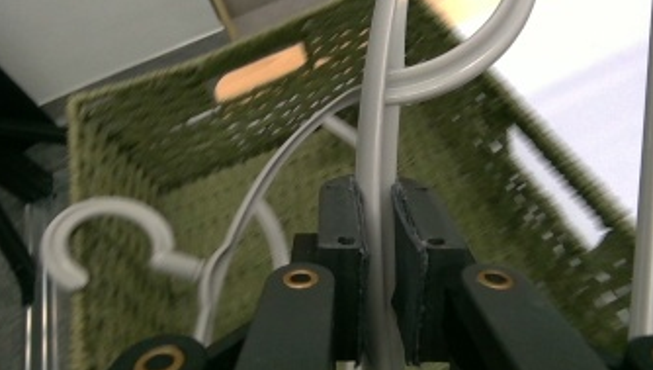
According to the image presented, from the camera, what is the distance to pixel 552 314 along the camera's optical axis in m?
0.063

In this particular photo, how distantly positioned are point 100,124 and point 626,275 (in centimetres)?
34.2

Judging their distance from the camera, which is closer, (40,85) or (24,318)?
(24,318)

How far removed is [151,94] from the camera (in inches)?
12.46

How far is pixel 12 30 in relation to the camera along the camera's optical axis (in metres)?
1.170

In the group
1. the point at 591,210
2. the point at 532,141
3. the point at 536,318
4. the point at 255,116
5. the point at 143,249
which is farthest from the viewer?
the point at 255,116

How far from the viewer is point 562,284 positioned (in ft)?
0.842

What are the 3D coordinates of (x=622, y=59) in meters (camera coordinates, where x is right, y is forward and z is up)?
(0.268, 0.379, 0.113)

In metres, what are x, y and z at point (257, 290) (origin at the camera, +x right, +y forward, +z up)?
(-0.051, 0.313, -0.078)

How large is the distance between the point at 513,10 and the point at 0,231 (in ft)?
4.228

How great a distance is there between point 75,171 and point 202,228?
117 mm

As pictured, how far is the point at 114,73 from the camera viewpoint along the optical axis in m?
1.376

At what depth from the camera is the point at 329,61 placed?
0.350m

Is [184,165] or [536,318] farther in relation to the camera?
[184,165]

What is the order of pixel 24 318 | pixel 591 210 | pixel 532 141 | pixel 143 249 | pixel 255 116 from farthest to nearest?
pixel 24 318
pixel 255 116
pixel 143 249
pixel 532 141
pixel 591 210

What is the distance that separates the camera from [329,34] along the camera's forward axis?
0.331 m

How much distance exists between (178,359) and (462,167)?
12.17 inches

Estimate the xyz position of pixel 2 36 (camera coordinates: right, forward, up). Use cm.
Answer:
(-89.0, 117.0, 40.9)

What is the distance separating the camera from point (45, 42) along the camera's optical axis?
48.22 inches

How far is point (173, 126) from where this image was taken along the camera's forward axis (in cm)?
34.2

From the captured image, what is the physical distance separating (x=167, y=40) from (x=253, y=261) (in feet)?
4.115

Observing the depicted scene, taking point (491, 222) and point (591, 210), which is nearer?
point (591, 210)

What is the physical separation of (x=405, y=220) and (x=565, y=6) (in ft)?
1.487
